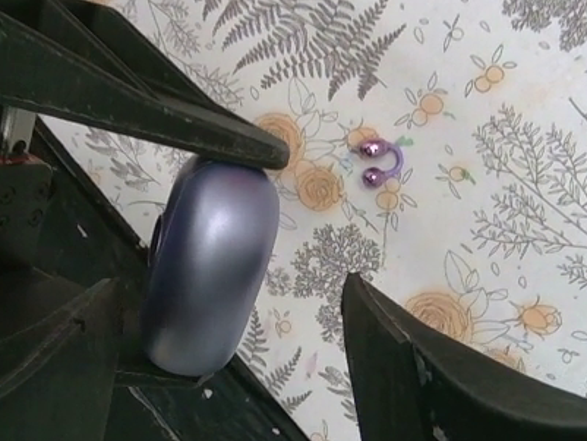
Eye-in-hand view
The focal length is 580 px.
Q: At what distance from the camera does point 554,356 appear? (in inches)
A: The depth is 12.9 inches.
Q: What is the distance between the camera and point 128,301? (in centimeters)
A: I'd say 40.5 centimeters.
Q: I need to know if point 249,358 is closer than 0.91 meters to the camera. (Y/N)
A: Y.
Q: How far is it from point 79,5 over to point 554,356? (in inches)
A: About 11.6 inches apart.
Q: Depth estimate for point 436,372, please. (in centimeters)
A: It's roughly 8.8 centimeters from the lens.
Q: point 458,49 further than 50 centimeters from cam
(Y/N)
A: N.
